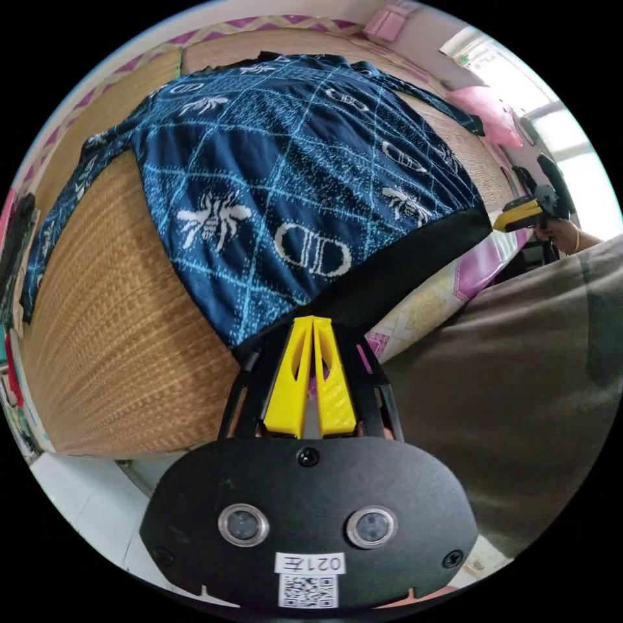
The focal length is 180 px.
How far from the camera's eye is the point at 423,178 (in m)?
0.212

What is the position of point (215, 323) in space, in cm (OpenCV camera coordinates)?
(-9.0, 0.6, 15.5)

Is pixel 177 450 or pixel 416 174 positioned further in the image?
pixel 416 174

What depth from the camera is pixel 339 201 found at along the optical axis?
0.183 meters

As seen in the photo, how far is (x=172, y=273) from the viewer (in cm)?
15.4

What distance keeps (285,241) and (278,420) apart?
157mm

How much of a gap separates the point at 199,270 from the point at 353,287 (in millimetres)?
154

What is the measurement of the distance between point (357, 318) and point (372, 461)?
0.152 m

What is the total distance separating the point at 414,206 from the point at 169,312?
32.6 cm

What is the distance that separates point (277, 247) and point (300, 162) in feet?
0.394

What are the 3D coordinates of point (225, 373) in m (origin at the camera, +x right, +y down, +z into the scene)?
(-0.086, 0.056, 0.164)

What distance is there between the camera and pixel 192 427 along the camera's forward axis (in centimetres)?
15.1

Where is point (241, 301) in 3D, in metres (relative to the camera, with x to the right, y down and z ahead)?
(-0.066, -0.014, 0.161)

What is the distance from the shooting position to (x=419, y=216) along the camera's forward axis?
20.4 centimetres

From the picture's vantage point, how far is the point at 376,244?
190 millimetres

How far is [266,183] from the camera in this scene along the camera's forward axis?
166mm

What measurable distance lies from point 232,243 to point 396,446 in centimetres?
19.2

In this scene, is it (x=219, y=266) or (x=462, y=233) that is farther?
(x=462, y=233)

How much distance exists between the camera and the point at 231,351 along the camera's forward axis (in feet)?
0.530

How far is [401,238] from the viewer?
0.197m
